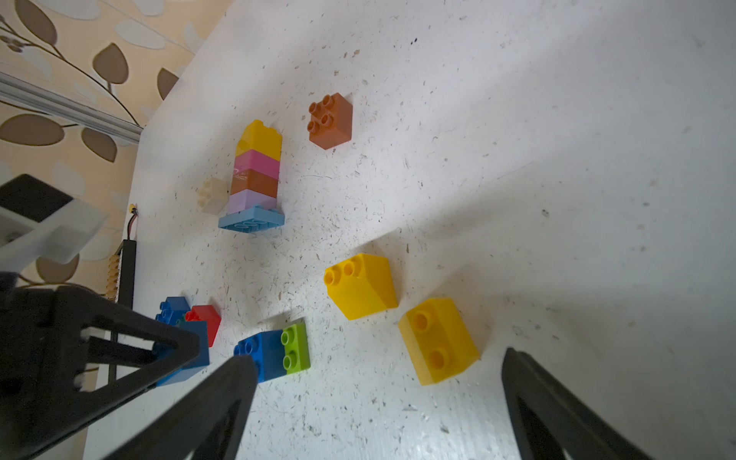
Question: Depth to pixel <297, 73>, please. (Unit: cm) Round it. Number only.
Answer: 30

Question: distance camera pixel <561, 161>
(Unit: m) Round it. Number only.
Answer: 0.13

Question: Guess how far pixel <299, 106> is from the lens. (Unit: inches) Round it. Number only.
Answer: 11

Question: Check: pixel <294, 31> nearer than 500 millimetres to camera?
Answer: yep

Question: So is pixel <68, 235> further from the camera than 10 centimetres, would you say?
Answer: yep

